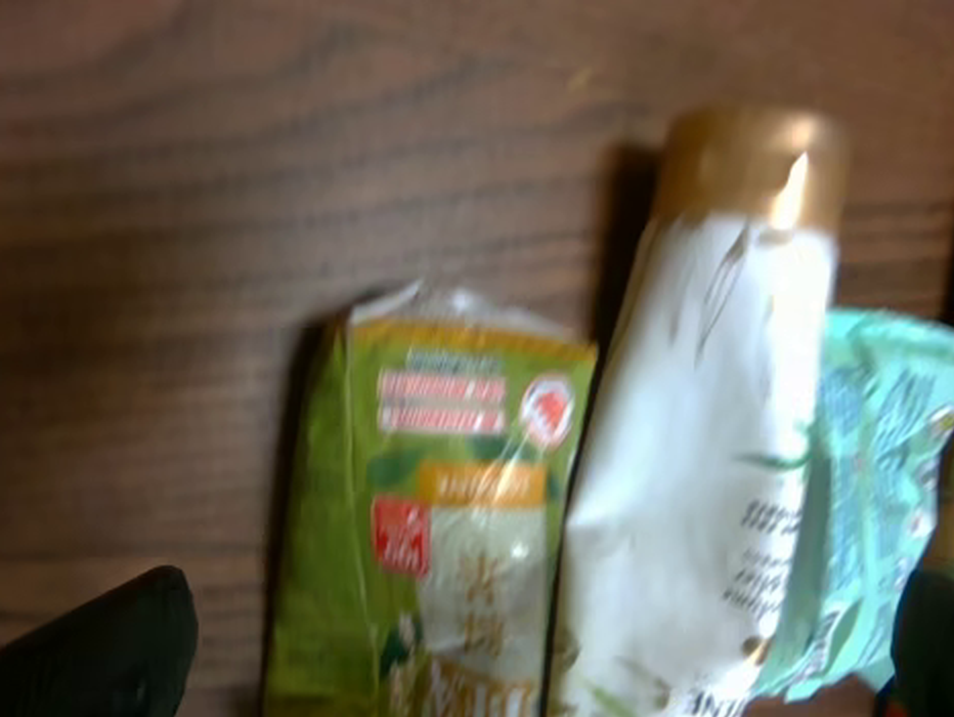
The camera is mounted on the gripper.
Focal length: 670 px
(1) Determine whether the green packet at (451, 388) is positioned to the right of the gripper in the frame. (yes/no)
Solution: No
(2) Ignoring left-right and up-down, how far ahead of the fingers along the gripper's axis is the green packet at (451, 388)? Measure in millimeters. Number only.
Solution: 44
